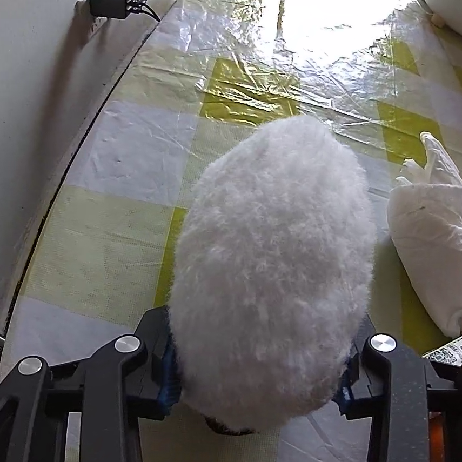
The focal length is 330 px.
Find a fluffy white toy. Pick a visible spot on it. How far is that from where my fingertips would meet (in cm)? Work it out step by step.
Where the fingertips would meet: at (251, 288), depth ≈ 13.1 cm
Fluffy white toy: at (273, 269), depth ≈ 7.5 cm
Forward = object depth − fingertip depth = 7.5 − 13.1 = -5.6 cm
Right of the fingertips ≈ 0.5 cm
Down from the fingertips ≈ -1.9 cm
Distance = √(forward² + right² + down²) = √((-5.6)² + 0.5² + (-1.9)²) = 5.9 cm
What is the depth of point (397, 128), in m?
0.207
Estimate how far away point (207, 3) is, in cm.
23.7
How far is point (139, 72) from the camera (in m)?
0.183
